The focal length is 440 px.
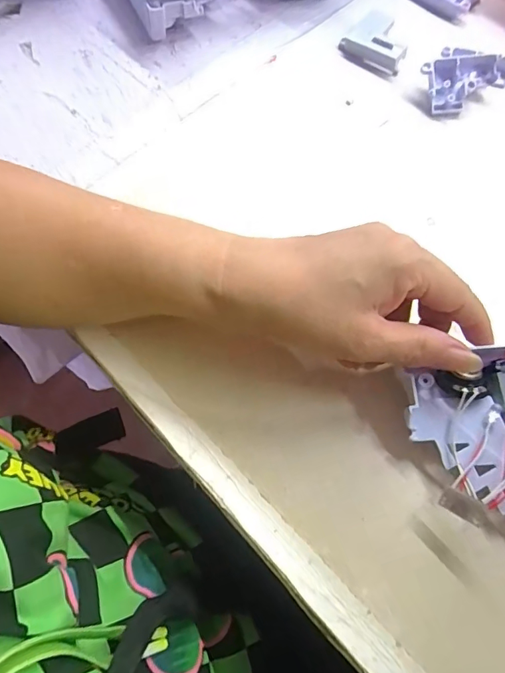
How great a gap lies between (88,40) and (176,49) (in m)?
0.075

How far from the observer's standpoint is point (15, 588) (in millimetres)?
185

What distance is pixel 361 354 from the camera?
0.659 feet

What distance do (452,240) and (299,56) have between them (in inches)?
7.54

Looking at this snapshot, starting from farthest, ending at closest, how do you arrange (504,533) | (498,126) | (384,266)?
(498,126)
(504,533)
(384,266)

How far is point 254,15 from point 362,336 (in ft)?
1.039

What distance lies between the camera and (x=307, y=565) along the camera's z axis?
21.6 cm

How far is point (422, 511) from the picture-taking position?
0.723ft

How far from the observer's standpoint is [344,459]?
233 mm

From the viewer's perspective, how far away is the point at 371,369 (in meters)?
0.250

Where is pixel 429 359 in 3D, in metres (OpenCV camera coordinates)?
(0.083, 0.011, 0.207)

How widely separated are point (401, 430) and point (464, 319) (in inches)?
2.60

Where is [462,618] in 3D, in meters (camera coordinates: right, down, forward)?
(0.095, 0.128, 0.206)

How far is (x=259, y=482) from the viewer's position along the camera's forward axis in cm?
23.3

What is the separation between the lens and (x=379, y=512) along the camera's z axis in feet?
0.728

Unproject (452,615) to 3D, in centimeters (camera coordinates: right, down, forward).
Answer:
(9.1, 12.7, 20.6)

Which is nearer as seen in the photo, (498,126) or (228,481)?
(228,481)

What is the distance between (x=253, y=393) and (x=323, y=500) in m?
0.066

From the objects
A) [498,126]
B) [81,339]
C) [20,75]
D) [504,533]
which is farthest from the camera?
[20,75]

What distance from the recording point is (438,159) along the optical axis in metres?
0.306

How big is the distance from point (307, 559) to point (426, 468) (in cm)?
7.5

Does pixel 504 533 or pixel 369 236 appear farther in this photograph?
pixel 504 533

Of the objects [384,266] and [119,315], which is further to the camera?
[119,315]
